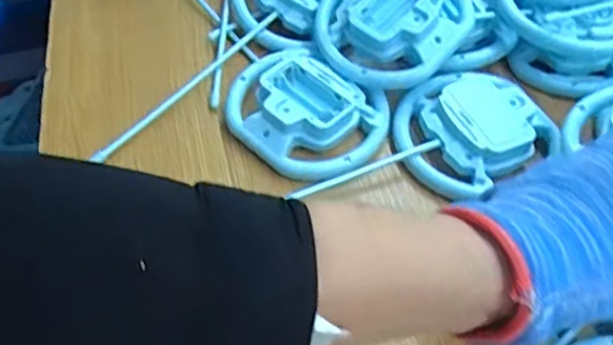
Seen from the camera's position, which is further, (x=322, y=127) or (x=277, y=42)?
(x=277, y=42)

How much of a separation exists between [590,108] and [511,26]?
0.098 metres

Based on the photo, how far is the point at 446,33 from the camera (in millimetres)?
441

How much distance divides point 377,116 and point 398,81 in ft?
0.094

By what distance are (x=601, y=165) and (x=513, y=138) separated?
0.346 feet

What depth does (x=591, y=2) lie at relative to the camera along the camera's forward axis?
44.9 centimetres

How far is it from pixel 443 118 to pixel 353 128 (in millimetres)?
58

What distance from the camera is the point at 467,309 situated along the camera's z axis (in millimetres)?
254

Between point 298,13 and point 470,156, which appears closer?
point 470,156

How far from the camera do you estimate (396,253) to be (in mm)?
237

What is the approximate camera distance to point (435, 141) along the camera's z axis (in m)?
0.416

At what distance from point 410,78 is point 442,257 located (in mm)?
219

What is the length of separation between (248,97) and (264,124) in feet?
0.112

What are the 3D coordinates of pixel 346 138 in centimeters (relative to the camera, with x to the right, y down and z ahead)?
(2.6, -2.3, 43.1)

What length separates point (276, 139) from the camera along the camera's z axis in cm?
41.1

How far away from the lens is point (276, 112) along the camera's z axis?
414 mm

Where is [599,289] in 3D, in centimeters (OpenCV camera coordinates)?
(11.1, 4.4, 25.9)

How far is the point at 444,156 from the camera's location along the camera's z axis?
41.5 cm

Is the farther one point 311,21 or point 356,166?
point 311,21

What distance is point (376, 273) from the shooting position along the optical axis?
23.6 cm

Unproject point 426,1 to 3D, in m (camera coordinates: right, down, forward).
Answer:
(0.082, -0.117, 0.443)
